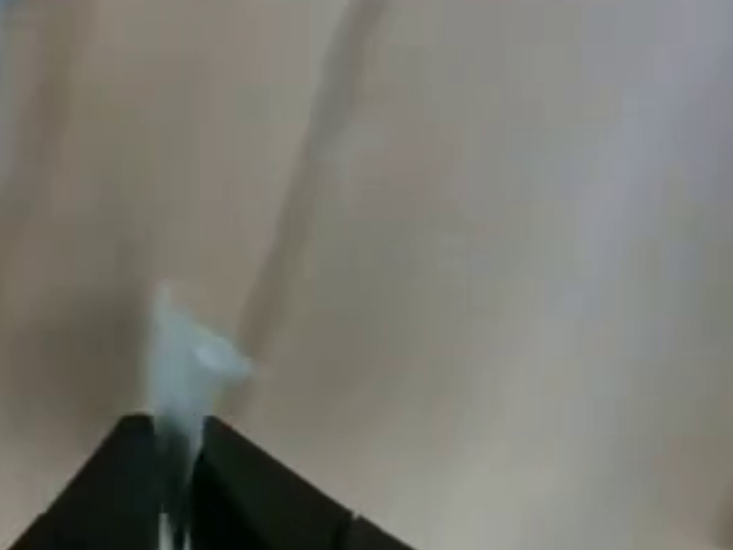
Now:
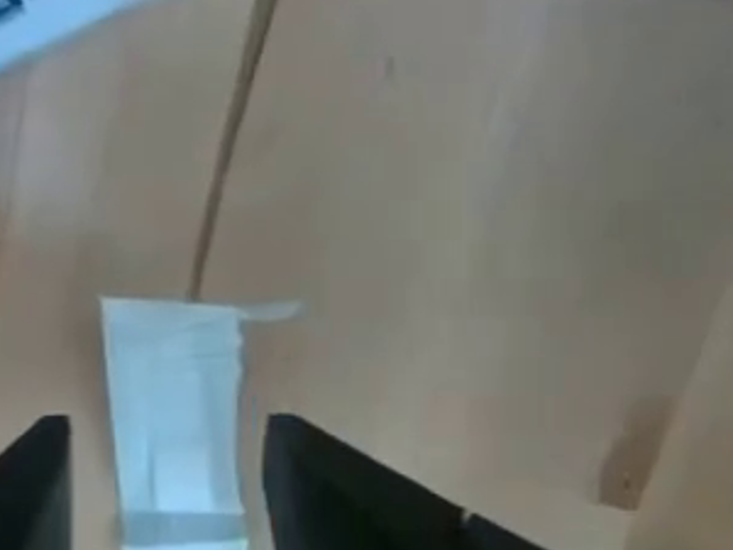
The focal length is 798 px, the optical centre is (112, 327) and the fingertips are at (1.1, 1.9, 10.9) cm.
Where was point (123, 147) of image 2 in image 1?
[202, 88]
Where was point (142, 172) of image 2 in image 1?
[223, 122]
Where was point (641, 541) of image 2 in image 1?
out of view
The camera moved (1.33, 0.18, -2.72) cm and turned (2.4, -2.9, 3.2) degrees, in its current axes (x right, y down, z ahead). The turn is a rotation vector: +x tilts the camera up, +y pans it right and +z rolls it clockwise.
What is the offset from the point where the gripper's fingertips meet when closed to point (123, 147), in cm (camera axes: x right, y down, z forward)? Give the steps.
Match in image 1: (202, 88)
Lens distortion: small
Without the rotation = (202, 88) rotated by (-2.4, 2.9, -3.2) degrees = (229, 117)
Disparity in x = 229 - 123 = 106 px
Pixels from centre = 229 - 112 = 117 px
Depth = (focal length × move right - pixels from centre × move ahead) / disparity = (798 × 1.33 - 117 × (-2.72)) / 106 = (1061.34 - (-318.24)) / 106 = 1379.58 / 106 = 13.0 cm
Right of the camera = (x - centre x) × depth / focal length = (123 - 112) × 13.0 / 798 = 0.2 cm
Down from the camera = (y - centre y) × depth / focal length = (147 - 327) × 13.0 / 798 = -2.9 cm
Offset = (right, down, depth) - fingertips = (0.2, -2.9, 13.0) - (1.1, 1.9, 10.9) = (-0.9, -4.8, 2.1) cm
Between the fingers? no
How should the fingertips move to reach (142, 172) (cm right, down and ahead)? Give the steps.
Match in image 1: (223, 122)
Lens distortion: small
Without the rotation = (223, 122) rotated by (-2.4, 2.9, -3.2) degrees = (252, 149)
Disparity in x = 252 - 142 = 110 px
Pixels from centre = 252 - 112 = 140 px
Depth = (focal length × move right - pixels from centre × move ahead) / disparity = (798 × 1.33 - 140 × (-2.72)) / 110 = (1061.34 - (-380.8)) / 110 = 1442.14 / 110 = 13.1 cm
Right of the camera = (x - centre x) × depth / focal length = (142 - 112) × 13.1 / 798 = 0.5 cm
Down from the camera = (y - centre y) × depth / focal length = (172 - 327) × 13.1 / 798 = -2.5 cm
Offset = (right, down, depth) - fingertips = (0.5, -2.5, 13.1) - (1.1, 1.9, 10.9) = (-0.6, -4.4, 2.2) cm
Between the fingers? no
